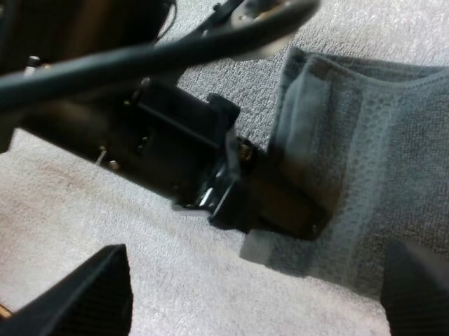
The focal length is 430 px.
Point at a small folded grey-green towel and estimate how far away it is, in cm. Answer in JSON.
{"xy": [365, 161], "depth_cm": 30.2}
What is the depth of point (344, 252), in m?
0.299
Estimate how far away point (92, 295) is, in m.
0.088
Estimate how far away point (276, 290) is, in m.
0.317
